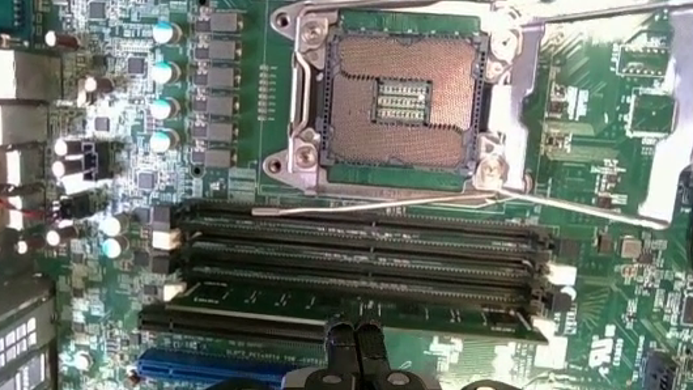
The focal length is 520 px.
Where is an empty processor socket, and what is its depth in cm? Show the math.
Pixel: (403, 104)
Edges: (325, 97), (478, 104)
Size in the image = √((478 − 325)² + (104 − 97)²) = 153 px
Actual size ≈ 5.7 cm
Distance from the camera = focal length × actual size ÷ size in the image = 520 × 5.7 ÷ 153 = 19.4 cm
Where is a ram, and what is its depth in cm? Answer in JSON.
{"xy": [447, 314], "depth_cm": 19.5}
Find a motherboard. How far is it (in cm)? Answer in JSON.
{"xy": [632, 104], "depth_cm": 18.7}
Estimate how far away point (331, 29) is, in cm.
19.3
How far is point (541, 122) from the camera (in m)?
0.191
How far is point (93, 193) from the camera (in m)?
0.215
